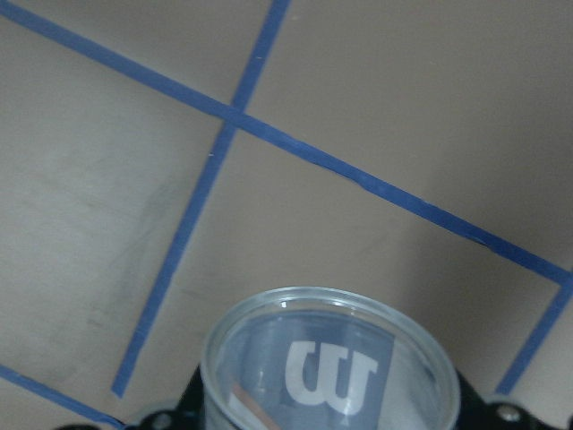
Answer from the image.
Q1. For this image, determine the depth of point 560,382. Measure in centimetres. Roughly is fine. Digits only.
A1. 28

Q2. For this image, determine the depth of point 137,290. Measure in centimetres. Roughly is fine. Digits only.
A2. 28

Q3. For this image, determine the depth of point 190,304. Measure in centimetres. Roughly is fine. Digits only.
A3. 28

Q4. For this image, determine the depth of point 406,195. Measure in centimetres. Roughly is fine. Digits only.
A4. 26

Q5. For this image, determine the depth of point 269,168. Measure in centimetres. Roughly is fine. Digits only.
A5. 26

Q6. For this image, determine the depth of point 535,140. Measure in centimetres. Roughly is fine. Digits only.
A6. 25

